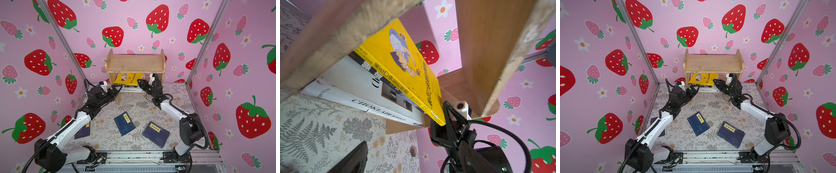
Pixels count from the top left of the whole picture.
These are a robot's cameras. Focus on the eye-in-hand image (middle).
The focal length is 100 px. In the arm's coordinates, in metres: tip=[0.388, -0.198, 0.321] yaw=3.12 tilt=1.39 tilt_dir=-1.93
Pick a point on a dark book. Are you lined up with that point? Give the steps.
Dark book: at (363, 62)
Spot straight below the gripper: (283, 167)
Gap right in the image ≈ -0.066 m (measured in the arm's xy plane; from this camera angle, the point appears right of the landing spot)
Gap up in the image ≈ 0.061 m
Image right, in the arm's axes = (cos(yaw), sin(yaw)) = (cos(3.12), sin(3.12)) = (-1.000, 0.022)
Image up, in the arm's axes = (-sin(yaw), cos(yaw)) = (-0.022, -1.000)
Move = gap right * image right + gap up * image up = -0.066 * (-1.000, 0.022) + 0.061 * (-0.022, -1.000) = (0.065, -0.062) m
Goal = tip + move = (0.388, -0.198) + (0.065, -0.062) = (0.453, -0.260) m
Distance to move = sqrt(0.065^2 + (-0.062)^2) = 0.090 m
Lined up (within 0.02 m)? 0.090 >= 0.02, so no
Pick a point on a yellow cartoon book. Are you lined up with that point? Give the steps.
Yellow cartoon book: at (399, 67)
Spot straight below the gripper: (283, 167)
Gap right in the image ≈ -0.030 m (measured in the arm's xy plane; from this camera angle, the point appears right of the landing spot)
Gap up in the image ≈ 0.086 m
Image right, in the arm's axes = (cos(yaw), sin(yaw)) = (cos(3.12), sin(3.12)) = (-1.000, 0.022)
Image up, in the arm's axes = (-sin(yaw), cos(yaw)) = (-0.022, -1.000)
Move = gap right * image right + gap up * image up = -0.030 * (-1.000, 0.022) + 0.086 * (-0.022, -1.000) = (0.028, -0.087) m
Goal = tip + move = (0.388, -0.198) + (0.028, -0.087) = (0.416, -0.285) m
Distance to move = sqrt(0.028^2 + (-0.087)^2) = 0.091 m
Lined up (within 0.02 m)? 0.091 >= 0.02, so no
